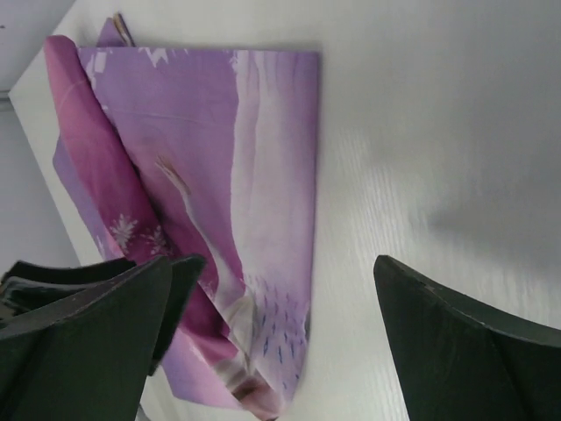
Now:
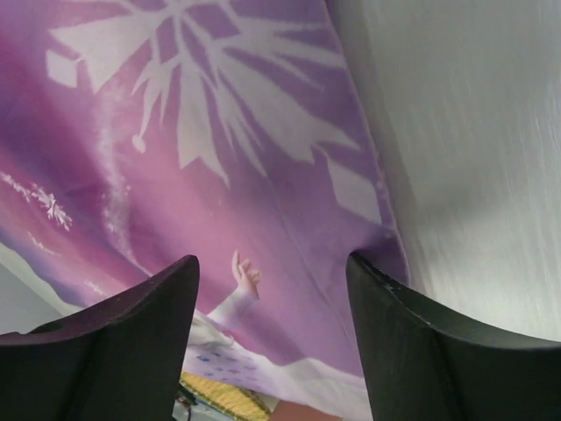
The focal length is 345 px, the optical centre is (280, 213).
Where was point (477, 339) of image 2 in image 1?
on the gripper
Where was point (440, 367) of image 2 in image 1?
on the gripper
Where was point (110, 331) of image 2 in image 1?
on the gripper
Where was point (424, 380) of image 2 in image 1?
on the gripper
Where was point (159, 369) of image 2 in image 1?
on the gripper
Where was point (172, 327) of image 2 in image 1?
on the gripper
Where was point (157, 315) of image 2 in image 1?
on the gripper
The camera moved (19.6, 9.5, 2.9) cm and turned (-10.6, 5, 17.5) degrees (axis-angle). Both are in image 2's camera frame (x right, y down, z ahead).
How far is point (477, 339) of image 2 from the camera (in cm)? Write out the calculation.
In image 1: it moves with the camera, so can't triangulate
Depth ≈ 6.3 cm
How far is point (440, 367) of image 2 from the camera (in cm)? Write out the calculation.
In image 1: it moves with the camera, so can't triangulate
Depth ≈ 6.5 cm
